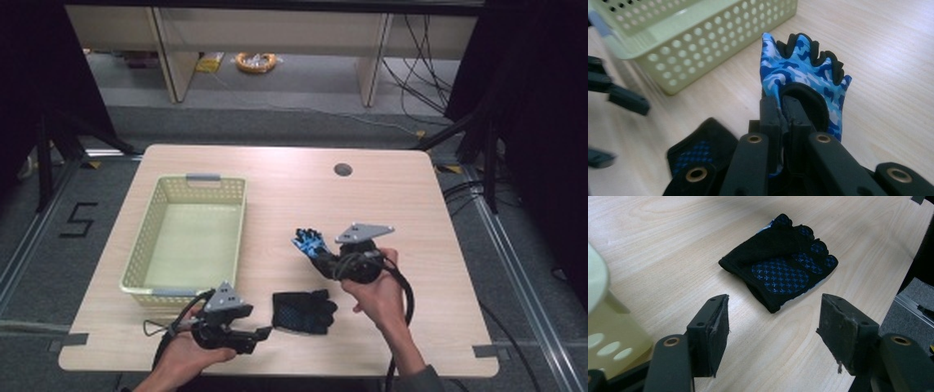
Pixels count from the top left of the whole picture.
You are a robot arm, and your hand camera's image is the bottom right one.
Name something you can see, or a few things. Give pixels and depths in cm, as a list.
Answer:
- blue-dotted palm (780, 267): 16.9 cm

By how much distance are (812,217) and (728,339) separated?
0.197m

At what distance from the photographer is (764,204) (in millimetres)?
234

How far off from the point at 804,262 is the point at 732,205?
0.119 meters

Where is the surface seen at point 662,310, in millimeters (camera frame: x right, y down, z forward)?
(-77, 13, 137)

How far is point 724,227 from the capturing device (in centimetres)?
19.7

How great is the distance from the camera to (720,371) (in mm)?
124

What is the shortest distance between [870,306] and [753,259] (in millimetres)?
129

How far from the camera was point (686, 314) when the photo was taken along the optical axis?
0.139 meters

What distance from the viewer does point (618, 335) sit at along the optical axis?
84 mm

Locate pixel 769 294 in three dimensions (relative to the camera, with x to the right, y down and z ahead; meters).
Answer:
(0.007, 0.000, 0.152)

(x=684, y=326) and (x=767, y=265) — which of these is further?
(x=767, y=265)

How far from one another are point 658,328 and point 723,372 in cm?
5.7

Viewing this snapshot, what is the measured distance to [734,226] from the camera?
201 mm

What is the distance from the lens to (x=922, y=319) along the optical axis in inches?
43.84

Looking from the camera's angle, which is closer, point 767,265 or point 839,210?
point 767,265

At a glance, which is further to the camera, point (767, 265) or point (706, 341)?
point (767, 265)

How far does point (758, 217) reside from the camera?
218mm
